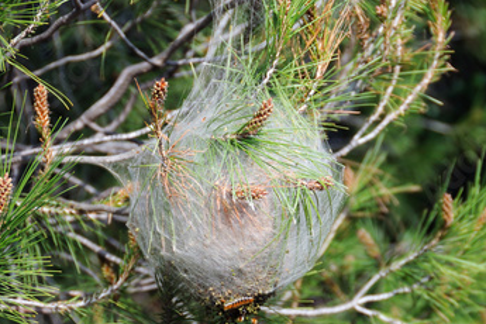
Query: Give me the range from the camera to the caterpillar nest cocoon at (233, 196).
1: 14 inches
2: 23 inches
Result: 2
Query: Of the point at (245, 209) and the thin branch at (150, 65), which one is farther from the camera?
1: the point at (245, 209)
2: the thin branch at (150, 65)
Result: 2
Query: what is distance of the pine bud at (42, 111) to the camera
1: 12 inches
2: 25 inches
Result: 2
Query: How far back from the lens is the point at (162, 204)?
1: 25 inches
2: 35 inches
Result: 1
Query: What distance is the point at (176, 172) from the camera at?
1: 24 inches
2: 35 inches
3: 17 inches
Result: 1
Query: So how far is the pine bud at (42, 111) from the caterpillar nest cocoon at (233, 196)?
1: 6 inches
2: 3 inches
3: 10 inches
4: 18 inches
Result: 1
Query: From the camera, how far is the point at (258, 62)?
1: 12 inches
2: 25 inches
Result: 2
